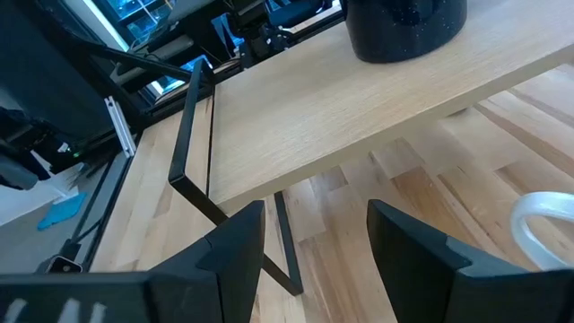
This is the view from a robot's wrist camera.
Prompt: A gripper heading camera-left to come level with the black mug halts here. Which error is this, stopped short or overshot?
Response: Overshot

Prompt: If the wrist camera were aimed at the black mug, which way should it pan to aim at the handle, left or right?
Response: Right

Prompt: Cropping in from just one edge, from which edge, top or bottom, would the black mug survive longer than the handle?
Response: Bottom

